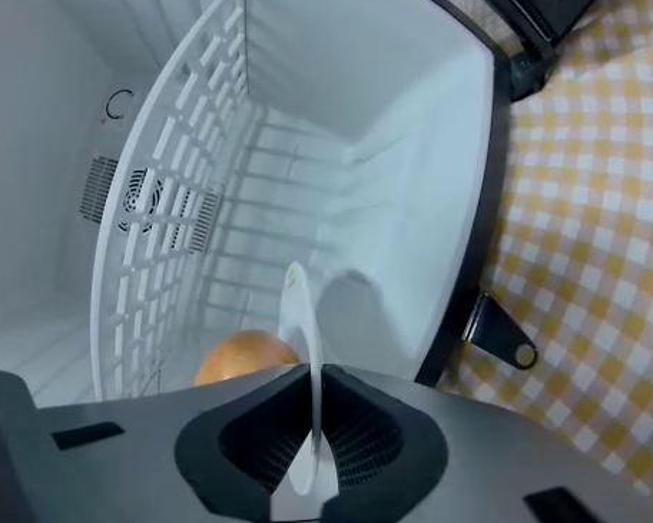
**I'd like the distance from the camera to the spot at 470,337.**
About 4.7 inches

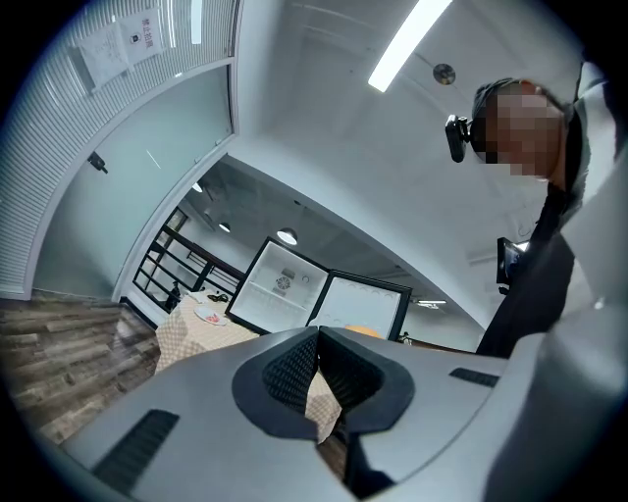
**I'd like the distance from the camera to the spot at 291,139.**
About 77.3 inches

